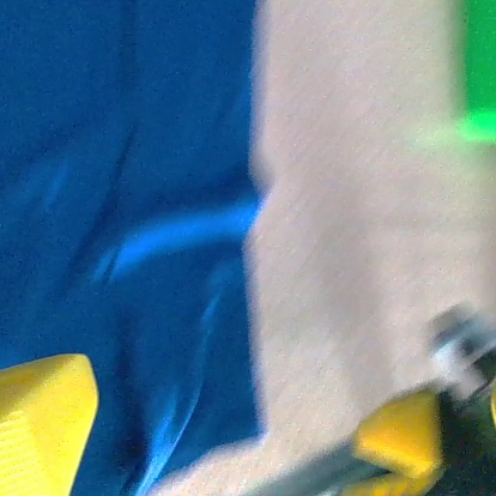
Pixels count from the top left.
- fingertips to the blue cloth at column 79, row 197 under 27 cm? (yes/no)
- yes
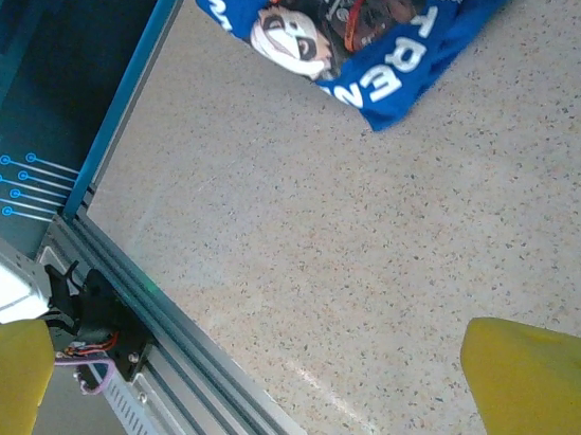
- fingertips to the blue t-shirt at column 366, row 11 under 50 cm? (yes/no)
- yes
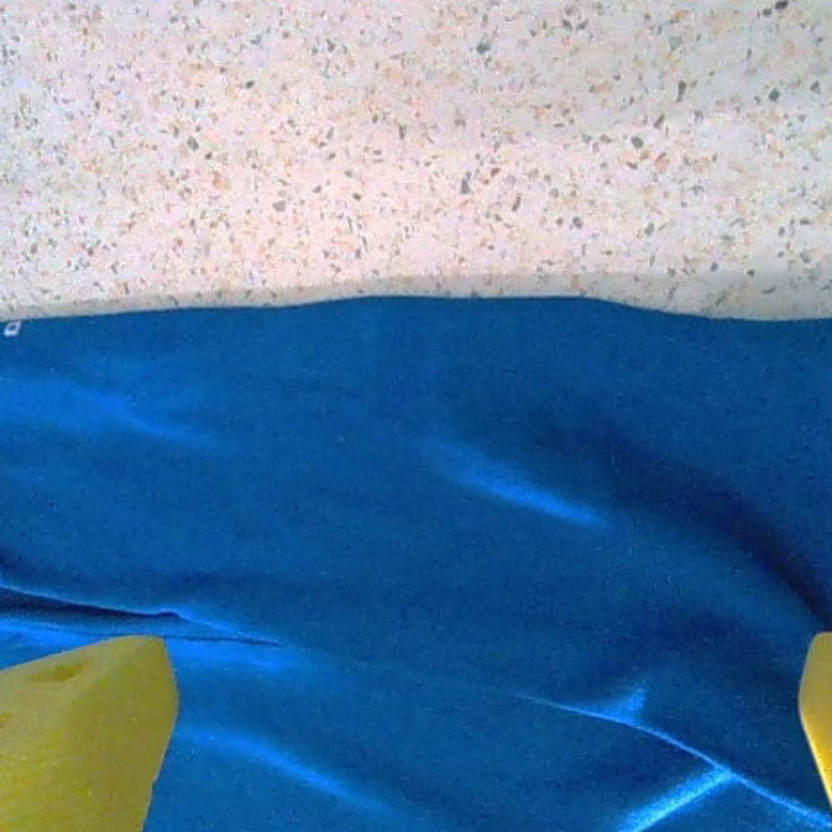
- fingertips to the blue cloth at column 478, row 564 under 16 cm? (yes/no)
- yes
